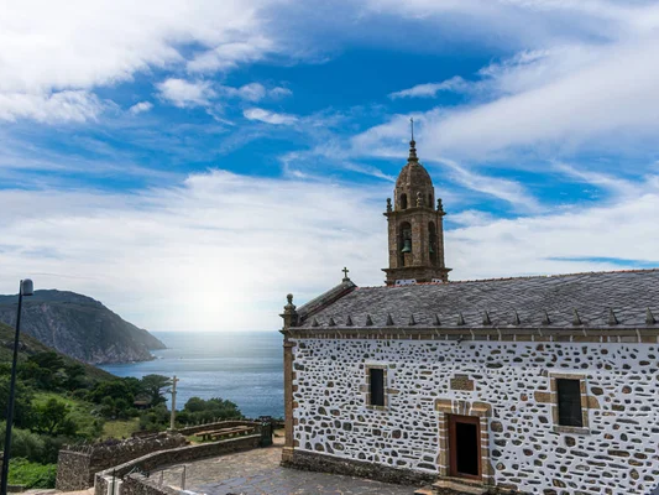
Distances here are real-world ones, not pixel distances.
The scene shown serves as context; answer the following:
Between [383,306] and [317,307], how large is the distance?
105 inches

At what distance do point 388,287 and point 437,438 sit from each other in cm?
647

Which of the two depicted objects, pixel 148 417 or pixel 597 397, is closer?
pixel 597 397

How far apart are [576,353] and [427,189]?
460 inches

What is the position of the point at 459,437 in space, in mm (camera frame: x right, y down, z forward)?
(3635, 5306, 14436)

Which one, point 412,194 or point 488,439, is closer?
point 488,439

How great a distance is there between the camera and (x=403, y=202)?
23.0 meters

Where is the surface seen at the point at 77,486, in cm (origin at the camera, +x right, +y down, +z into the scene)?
(-904, 859, 1876)

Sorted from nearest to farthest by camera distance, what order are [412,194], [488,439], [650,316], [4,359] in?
1. [650,316]
2. [488,439]
3. [412,194]
4. [4,359]

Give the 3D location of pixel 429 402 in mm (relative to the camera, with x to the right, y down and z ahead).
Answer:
(2870, 4439, 14784)

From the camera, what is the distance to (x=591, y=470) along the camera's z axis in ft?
39.6

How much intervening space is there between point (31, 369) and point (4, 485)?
47809mm

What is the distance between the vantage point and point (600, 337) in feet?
39.7

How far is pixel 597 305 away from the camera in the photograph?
43.3 feet

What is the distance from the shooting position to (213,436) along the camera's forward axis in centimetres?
2274

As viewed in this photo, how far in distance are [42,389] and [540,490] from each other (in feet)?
167

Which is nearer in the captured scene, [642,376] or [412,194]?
[642,376]

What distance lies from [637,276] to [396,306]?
7155 millimetres

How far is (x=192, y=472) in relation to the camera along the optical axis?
1718 cm

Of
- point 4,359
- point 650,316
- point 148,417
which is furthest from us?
point 4,359

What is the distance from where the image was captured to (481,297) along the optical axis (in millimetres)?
16036

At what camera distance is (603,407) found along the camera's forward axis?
1202cm

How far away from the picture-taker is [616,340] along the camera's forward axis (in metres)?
11.9
